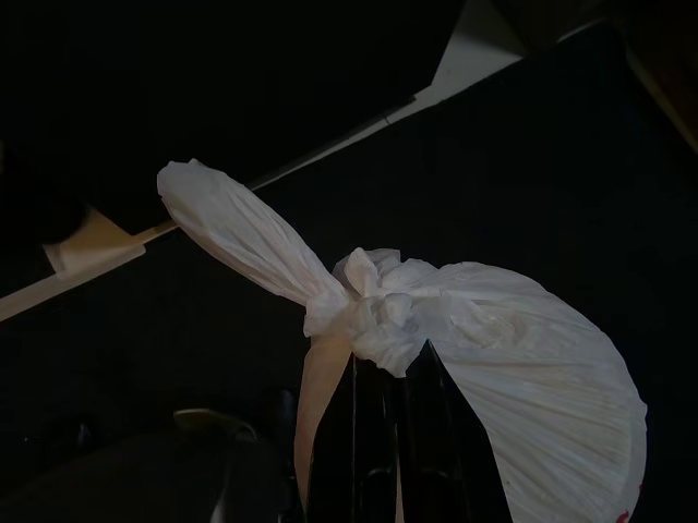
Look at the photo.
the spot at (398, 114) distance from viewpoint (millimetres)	688
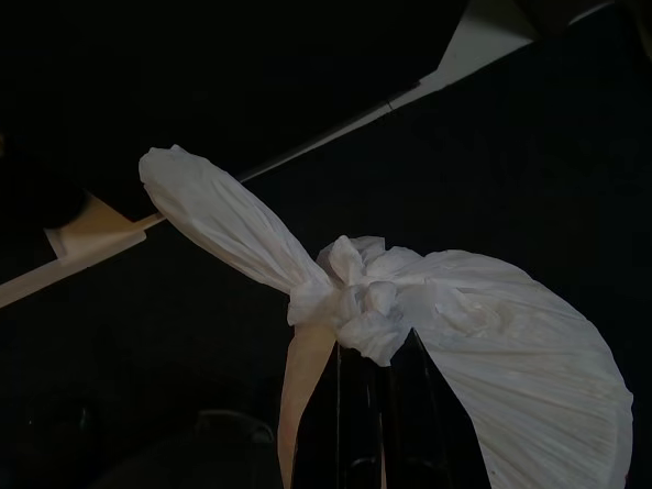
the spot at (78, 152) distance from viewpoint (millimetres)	386
